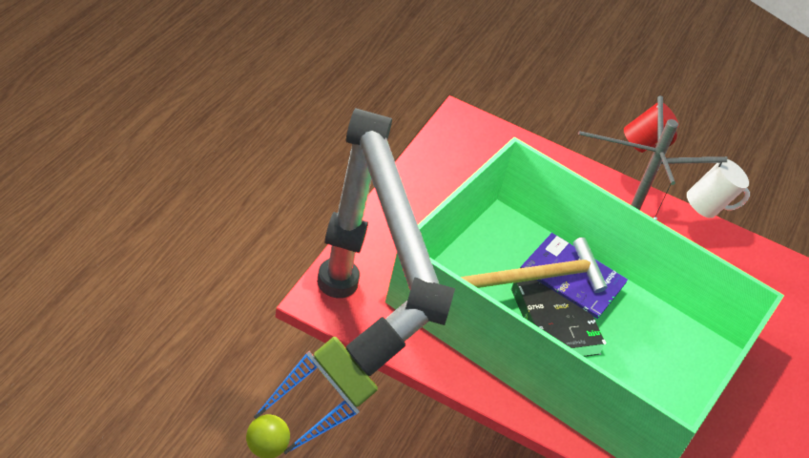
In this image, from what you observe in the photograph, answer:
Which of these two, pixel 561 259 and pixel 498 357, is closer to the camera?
pixel 498 357

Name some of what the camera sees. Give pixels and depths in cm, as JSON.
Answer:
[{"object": "mug", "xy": [718, 190], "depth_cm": 220.6}]

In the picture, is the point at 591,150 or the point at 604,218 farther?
the point at 591,150

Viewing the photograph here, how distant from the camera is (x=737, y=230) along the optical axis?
7.889 ft

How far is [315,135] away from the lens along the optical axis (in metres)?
3.383

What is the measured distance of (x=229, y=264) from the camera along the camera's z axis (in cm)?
297.2

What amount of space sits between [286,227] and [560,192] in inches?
42.75

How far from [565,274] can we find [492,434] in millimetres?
745

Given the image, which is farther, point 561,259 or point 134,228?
point 134,228

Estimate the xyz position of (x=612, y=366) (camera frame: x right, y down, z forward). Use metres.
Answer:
(0.391, 0.259, 2.081)

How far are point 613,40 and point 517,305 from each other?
208.9 centimetres

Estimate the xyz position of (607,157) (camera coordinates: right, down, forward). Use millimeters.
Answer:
(646, -227, 3532)

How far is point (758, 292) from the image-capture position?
2067 millimetres

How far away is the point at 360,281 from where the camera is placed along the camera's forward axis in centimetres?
212.8

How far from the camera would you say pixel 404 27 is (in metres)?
3.838

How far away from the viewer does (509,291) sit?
2.170 m

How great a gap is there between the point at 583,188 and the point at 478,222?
0.234 meters

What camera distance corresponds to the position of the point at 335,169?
3.293 meters
